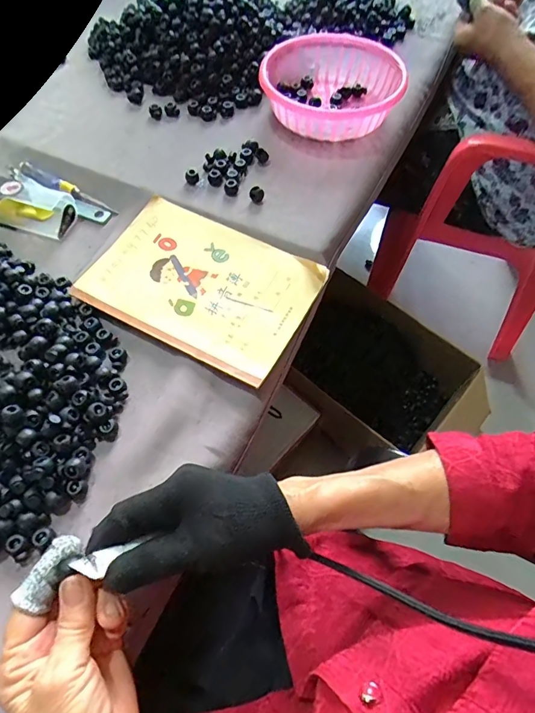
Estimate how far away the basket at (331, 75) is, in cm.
52.3
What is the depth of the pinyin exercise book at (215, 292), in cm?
42.3
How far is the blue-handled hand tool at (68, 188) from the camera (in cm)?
49.1
